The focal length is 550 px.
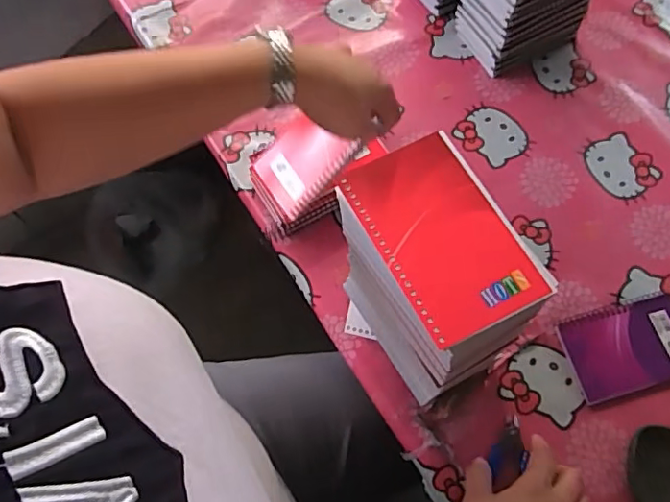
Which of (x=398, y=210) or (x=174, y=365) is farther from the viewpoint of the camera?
(x=398, y=210)

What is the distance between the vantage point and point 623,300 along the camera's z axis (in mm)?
559

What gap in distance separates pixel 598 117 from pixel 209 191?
0.90 meters

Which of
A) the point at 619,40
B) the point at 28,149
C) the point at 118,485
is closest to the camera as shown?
the point at 118,485

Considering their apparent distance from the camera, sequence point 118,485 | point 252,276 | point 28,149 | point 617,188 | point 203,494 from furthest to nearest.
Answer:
point 252,276
point 617,188
point 28,149
point 203,494
point 118,485

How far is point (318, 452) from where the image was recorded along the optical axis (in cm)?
51.9

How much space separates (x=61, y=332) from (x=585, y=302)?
0.49 meters

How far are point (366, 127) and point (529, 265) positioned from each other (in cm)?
19.5

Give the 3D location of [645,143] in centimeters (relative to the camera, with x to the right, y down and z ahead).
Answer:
(36.3, -12.5, 63.7)

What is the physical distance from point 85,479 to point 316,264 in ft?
1.28

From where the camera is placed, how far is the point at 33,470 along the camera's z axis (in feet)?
0.64

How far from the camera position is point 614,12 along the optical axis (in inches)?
27.99

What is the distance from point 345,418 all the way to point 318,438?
0.105ft

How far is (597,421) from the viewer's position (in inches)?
20.22

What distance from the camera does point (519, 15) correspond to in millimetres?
603

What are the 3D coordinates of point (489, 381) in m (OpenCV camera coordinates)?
(0.150, 0.128, 0.527)

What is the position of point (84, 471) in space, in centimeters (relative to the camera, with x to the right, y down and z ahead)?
(-9.6, 8.5, 20.9)

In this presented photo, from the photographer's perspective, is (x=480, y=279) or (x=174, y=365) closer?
(x=174, y=365)

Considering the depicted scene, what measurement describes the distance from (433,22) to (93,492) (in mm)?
679

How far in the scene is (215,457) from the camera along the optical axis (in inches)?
10.12

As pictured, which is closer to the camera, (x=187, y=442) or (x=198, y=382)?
(x=187, y=442)

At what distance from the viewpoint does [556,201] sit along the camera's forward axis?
61.2 centimetres

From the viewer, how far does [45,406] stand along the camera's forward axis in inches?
8.38
